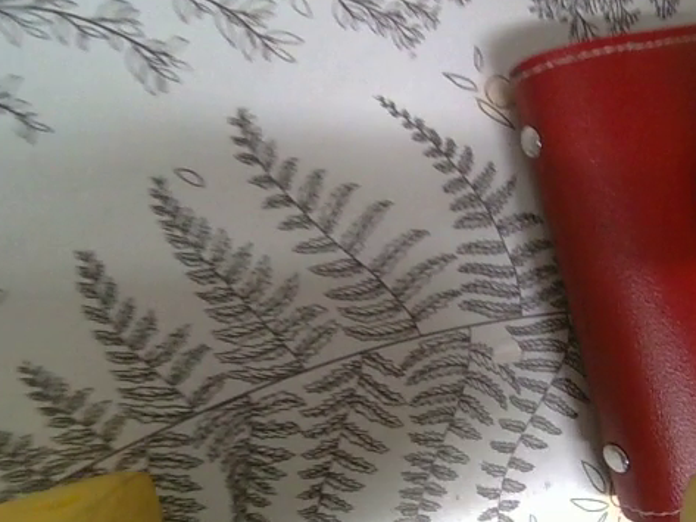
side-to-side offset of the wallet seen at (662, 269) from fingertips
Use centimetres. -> right 4.7
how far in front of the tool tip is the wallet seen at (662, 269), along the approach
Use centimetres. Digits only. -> 4.1
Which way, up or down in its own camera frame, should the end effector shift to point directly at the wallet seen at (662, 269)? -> up
